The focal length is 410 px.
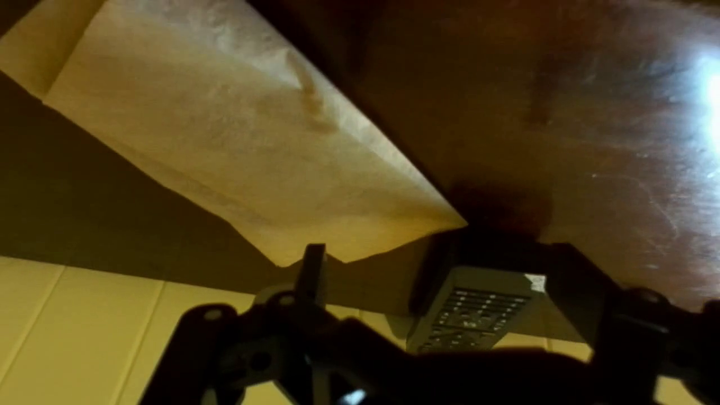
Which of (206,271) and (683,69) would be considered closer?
(683,69)

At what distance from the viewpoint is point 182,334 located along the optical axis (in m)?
0.100

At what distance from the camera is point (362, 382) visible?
0.081 meters

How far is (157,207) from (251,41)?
14.6cm

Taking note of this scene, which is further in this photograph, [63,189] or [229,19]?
[63,189]

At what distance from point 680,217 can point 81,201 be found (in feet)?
1.027

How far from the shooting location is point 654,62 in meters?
0.125

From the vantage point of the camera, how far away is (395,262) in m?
0.256

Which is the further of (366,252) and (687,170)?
(366,252)

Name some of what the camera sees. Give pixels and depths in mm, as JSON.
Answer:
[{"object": "creased paper", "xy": [224, 140], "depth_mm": 173}, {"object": "remote control", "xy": [477, 315], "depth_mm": 241}]

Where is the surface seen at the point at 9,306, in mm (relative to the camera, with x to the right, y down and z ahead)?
(-268, 77, 313)

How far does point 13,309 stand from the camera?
0.313 metres

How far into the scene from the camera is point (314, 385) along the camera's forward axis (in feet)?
0.323

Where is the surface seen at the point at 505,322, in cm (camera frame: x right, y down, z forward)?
(8.4, 6.9, 24.4)

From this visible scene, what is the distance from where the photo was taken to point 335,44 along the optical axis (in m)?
0.133

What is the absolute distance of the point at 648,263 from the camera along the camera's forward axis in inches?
8.78

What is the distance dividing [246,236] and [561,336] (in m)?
0.261

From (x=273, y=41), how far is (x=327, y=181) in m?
0.075
